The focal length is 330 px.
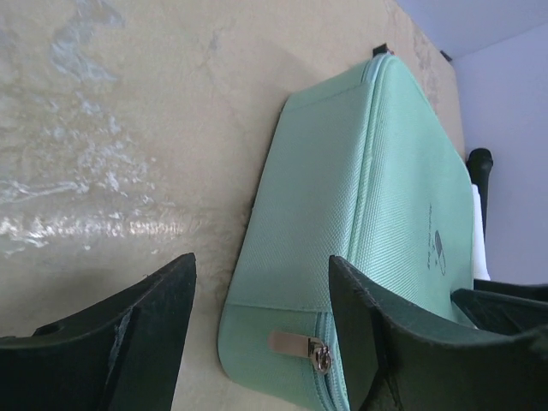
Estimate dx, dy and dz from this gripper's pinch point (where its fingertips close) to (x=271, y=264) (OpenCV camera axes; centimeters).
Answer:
(0.3, 1.0, 5.5)

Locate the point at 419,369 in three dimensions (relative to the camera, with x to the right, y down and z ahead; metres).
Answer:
(0.024, 0.028, 0.057)

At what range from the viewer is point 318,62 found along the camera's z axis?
0.343 meters

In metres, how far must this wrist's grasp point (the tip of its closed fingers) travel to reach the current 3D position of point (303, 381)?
0.066

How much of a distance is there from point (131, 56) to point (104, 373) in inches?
7.25

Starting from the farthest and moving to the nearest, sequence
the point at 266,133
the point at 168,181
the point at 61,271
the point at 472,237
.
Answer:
the point at 472,237, the point at 266,133, the point at 168,181, the point at 61,271

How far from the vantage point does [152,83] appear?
204mm

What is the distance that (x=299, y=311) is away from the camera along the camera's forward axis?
0.578ft

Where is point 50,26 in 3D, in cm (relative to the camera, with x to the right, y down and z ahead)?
(-11.5, -9.2, 16.6)

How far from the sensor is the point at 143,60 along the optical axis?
0.201 m

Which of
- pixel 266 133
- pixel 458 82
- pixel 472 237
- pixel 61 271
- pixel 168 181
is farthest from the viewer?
pixel 458 82

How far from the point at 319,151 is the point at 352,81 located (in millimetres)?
58

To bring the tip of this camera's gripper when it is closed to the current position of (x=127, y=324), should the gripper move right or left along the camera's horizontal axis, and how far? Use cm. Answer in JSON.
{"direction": "left", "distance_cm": 2.9}

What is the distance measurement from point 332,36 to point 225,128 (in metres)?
0.209

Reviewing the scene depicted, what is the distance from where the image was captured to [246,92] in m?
0.261

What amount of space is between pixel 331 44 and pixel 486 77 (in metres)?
0.555

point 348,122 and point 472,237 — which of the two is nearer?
point 348,122

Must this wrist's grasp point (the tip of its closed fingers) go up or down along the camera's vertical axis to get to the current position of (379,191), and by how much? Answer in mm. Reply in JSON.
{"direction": "up", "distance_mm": 34}

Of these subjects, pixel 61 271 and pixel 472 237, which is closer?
pixel 61 271

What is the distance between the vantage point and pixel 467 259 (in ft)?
1.047

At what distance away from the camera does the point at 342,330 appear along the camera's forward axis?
12.0 centimetres

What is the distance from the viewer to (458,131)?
71.0 cm

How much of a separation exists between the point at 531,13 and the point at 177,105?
0.760 metres

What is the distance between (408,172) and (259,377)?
0.162 metres

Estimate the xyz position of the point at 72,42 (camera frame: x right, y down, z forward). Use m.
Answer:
(-0.109, -0.087, 0.173)

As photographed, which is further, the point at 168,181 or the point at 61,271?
the point at 168,181

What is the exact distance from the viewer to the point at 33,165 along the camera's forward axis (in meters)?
0.154
